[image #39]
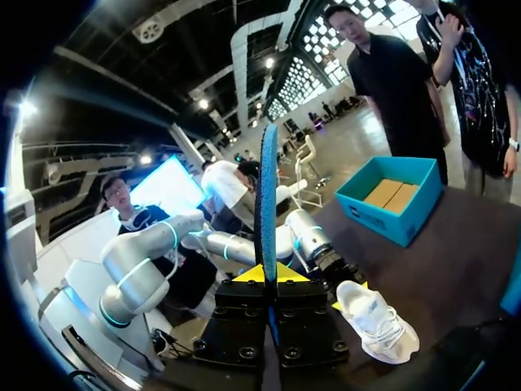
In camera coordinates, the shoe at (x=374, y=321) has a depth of 23 cm.
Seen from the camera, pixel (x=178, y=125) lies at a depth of 562 cm.
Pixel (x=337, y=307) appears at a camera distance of 38 cm.
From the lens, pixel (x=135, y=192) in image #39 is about 141 cm away.
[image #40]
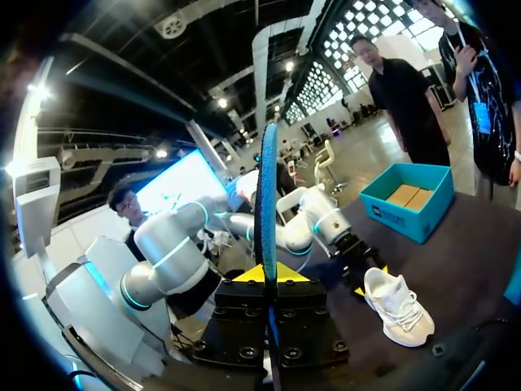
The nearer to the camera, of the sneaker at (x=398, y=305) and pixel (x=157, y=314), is the sneaker at (x=398, y=305).
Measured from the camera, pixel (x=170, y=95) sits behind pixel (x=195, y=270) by 372 cm.
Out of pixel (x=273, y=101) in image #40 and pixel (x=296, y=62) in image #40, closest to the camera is pixel (x=296, y=62) in image #40.
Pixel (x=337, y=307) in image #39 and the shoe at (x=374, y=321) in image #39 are 17 cm apart.
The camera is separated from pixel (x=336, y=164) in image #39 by 358 cm.
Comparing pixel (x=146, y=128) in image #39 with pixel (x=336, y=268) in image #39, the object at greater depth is pixel (x=146, y=128) in image #39.
